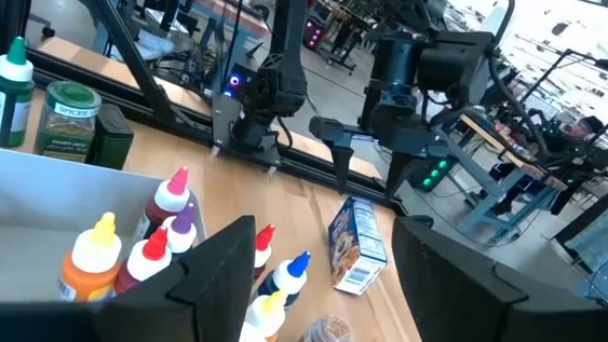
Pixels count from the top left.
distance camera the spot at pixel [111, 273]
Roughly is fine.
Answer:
Around 23 cm.
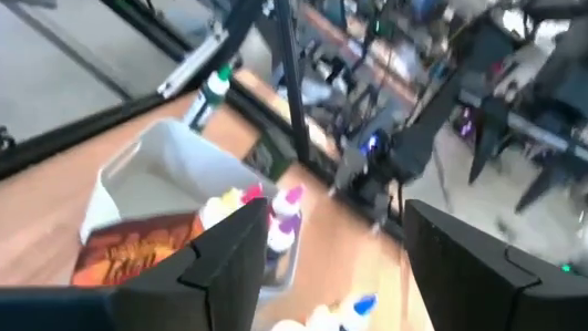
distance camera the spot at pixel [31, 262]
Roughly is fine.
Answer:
Around 30 cm.
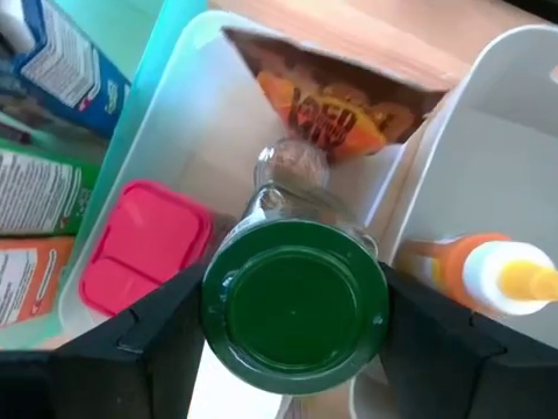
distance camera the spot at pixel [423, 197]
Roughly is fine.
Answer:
Around 24 cm.
